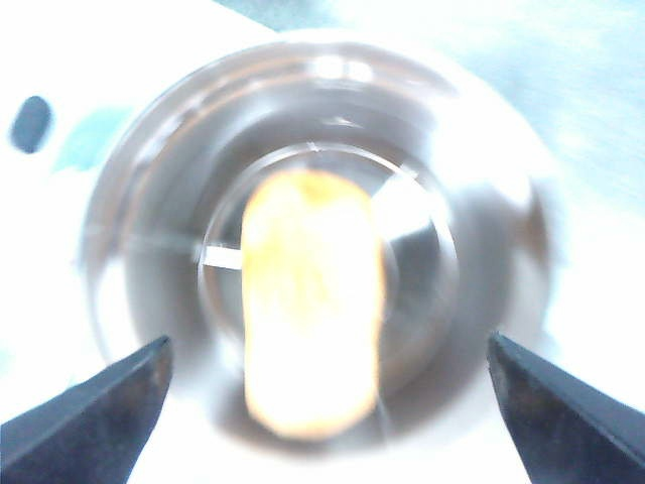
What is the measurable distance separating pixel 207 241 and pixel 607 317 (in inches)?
9.76

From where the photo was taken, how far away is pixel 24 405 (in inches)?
9.12

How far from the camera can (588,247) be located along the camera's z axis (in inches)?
11.27

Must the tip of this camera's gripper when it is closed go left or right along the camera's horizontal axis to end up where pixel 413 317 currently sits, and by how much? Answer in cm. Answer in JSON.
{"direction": "right", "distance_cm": 4.3}

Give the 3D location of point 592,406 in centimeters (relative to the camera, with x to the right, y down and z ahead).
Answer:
(4.8, 3.0, 8.3)

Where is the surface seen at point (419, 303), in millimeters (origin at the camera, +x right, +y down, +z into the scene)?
(47, 33, 241)

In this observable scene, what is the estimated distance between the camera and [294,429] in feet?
0.574

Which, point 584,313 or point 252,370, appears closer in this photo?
point 252,370

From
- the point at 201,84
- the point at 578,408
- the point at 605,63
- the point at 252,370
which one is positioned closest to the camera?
the point at 578,408

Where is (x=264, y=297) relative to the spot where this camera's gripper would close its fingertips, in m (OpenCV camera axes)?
(-0.025, -0.008, 0.045)

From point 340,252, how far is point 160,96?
4.45 inches

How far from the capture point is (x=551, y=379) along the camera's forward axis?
94mm

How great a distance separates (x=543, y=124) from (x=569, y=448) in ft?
0.805

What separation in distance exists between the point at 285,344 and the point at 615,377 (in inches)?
9.26

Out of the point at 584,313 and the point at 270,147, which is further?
the point at 584,313

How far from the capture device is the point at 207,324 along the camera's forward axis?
0.235 meters

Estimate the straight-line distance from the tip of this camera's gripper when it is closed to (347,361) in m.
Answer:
0.047

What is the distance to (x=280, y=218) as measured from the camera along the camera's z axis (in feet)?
0.559

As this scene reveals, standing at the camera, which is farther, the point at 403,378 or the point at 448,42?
the point at 448,42

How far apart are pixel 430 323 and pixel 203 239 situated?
12.8 cm

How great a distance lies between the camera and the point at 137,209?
222 mm

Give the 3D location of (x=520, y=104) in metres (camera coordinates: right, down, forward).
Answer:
(0.119, -0.086, 0.287)

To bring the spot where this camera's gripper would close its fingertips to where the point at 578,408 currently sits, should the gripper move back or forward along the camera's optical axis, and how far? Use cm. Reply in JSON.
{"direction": "back", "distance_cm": 3.9}

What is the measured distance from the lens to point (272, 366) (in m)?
0.167

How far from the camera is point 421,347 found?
239mm

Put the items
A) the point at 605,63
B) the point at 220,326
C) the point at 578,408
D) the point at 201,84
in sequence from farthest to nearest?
the point at 605,63, the point at 220,326, the point at 201,84, the point at 578,408
